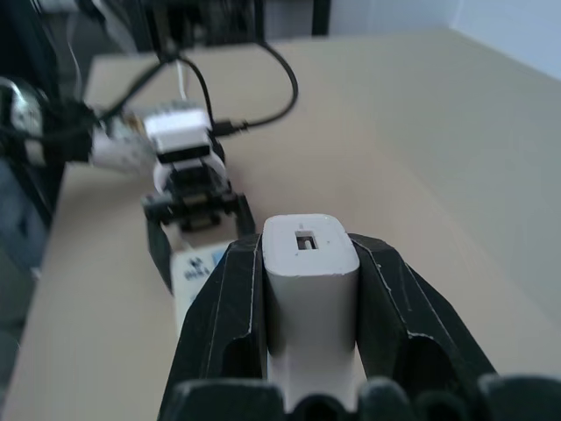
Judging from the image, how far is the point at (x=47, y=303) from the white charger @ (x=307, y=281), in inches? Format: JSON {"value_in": 11.7}
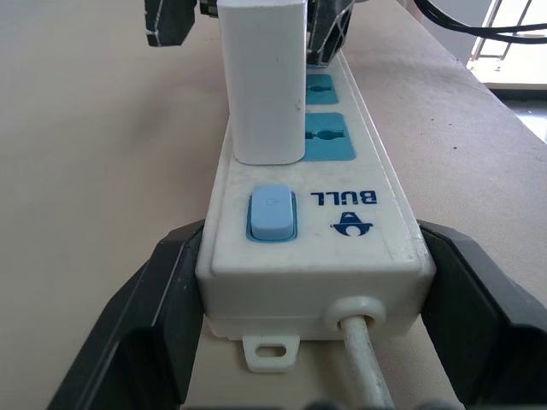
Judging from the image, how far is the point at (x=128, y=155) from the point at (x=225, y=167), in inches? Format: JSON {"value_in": 3.3}
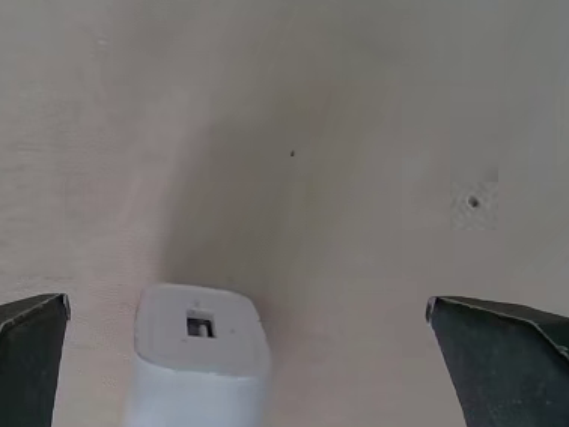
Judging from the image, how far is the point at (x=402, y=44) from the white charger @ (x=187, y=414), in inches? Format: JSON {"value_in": 3.4}
